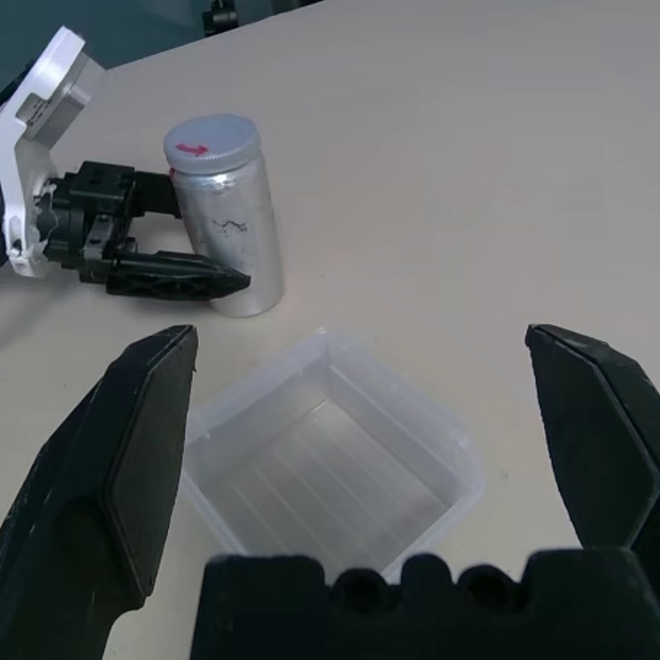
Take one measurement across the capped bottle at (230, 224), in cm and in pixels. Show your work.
Real size ≈ 12.2 cm
Edge pixels: (206, 117), (252, 315)
Size in pixels = √((252 − 206)² + (315 − 117)²) = 203 px
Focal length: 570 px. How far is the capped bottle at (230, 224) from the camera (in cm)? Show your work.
Depth = focal length × real size / size in pixels = 570 × 12.2 / 203 = 34.3 cm
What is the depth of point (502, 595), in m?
0.062
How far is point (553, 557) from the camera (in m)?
0.063
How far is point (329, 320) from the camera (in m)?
0.364
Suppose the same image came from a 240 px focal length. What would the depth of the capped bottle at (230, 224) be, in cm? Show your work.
Depth = focal length × real size / size in pixels = 240 × 12.2 / 203 = 14.4 cm
